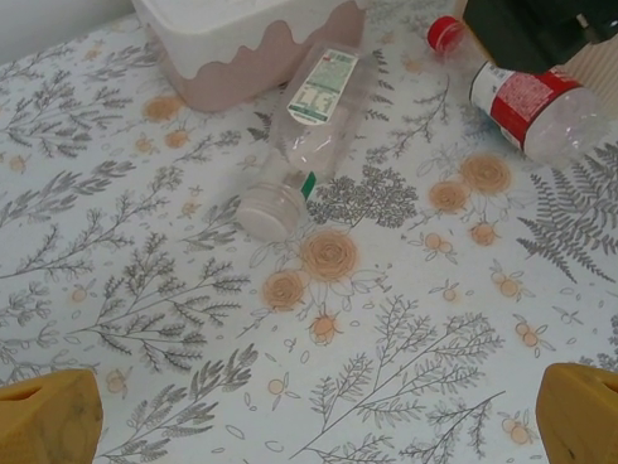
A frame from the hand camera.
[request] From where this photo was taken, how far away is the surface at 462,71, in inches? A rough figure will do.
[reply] It's about 18in away.
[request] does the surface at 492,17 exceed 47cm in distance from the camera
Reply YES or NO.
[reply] NO.
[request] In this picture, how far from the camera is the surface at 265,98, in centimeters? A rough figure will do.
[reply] 43cm from the camera.
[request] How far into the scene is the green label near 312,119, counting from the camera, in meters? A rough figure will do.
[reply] It's about 0.35m away.
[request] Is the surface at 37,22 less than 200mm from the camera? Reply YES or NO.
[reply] NO.
